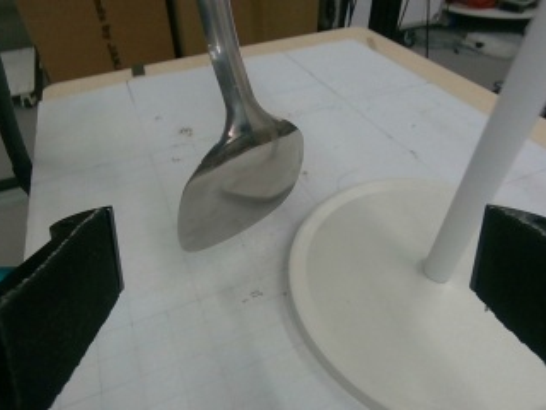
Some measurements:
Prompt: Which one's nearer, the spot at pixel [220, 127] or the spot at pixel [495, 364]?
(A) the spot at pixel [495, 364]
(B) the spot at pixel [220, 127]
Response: (A)

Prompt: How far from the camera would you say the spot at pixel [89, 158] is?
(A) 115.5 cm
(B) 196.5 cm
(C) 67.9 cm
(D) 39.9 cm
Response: (D)

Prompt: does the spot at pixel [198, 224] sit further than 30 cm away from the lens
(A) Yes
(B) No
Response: (B)

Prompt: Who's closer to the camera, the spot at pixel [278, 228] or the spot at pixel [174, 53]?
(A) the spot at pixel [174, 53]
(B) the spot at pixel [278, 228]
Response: (B)

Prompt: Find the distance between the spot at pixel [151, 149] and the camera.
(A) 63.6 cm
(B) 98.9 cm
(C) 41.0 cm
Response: (C)

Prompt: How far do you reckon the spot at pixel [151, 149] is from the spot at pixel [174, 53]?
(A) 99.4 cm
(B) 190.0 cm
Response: (B)

